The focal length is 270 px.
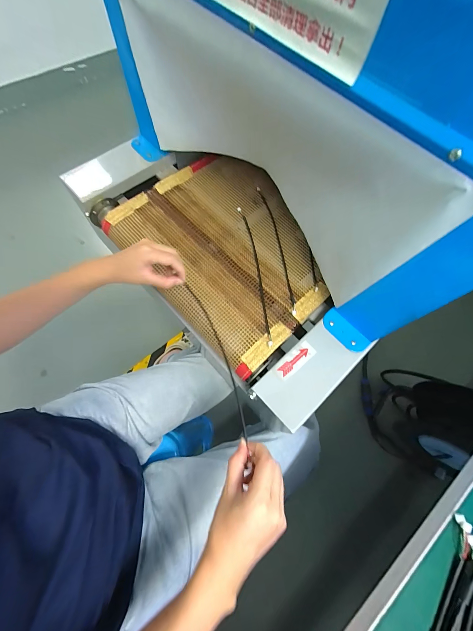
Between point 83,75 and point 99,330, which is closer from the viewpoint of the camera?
point 99,330

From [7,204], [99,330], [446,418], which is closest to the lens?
[446,418]

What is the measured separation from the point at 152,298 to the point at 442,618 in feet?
3.592

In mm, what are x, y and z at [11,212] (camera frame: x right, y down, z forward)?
(-1670, -765, 1977)

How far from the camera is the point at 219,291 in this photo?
451mm

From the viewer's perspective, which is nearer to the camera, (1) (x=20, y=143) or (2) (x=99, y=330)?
(2) (x=99, y=330)

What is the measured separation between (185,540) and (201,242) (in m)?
0.461

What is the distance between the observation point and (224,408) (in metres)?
1.079

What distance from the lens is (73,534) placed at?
0.283 m

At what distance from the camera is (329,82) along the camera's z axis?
20.8cm

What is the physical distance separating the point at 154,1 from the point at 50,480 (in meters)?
0.559

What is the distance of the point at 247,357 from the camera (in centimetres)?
41.2

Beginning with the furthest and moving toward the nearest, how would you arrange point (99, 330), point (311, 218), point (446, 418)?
point (99, 330) → point (446, 418) → point (311, 218)

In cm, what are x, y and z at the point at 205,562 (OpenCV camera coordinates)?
(-2.8, 22.5, 24.3)

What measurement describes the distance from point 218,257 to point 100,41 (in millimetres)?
1428

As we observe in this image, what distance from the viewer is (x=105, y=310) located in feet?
3.637

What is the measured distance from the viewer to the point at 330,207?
0.356 m

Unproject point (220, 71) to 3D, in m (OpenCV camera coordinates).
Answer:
(-0.019, -0.292, 0.319)

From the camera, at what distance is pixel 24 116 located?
1.623 m

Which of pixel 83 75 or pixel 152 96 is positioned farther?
pixel 83 75

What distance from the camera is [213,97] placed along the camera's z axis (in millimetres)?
374

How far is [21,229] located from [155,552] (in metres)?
2.511

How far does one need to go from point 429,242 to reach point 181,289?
13.33 inches
